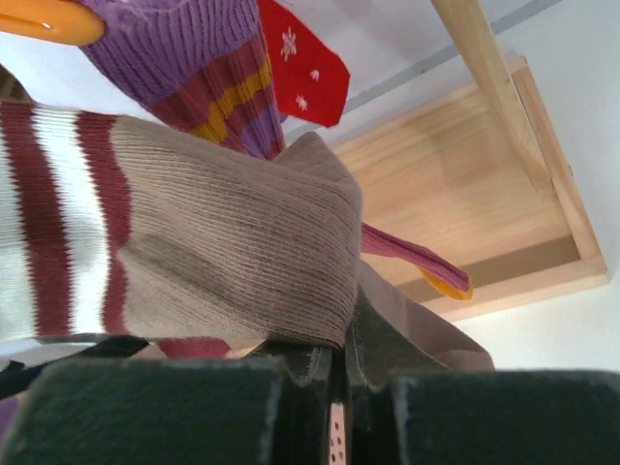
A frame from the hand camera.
What's the depth to the surface at (x=550, y=92) (mm)?
433
What's the depth to the surface at (x=574, y=286) (mm)?
348
What's the depth to the surface at (x=602, y=379) (mm)?
31
What's the depth to the surface at (x=475, y=198) (mm)?
448
What's the depth to the surface at (x=281, y=239) (mm)?
94
What's the depth to the surface at (x=306, y=365) (mm)?
72
What is the distance between the camera and the surface at (x=370, y=139) (mm)?
527
